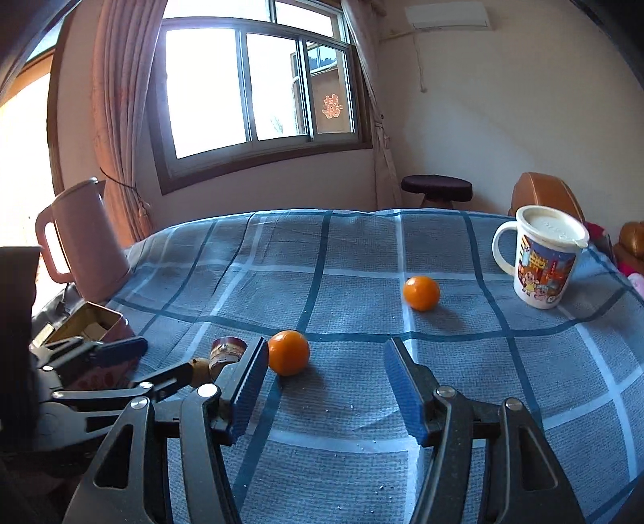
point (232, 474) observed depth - 11.3 cm
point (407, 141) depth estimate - 205.0 cm
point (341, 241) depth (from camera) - 32.8 cm
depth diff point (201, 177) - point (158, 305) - 77.6 cm
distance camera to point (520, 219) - 19.8 cm
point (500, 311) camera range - 21.3 cm
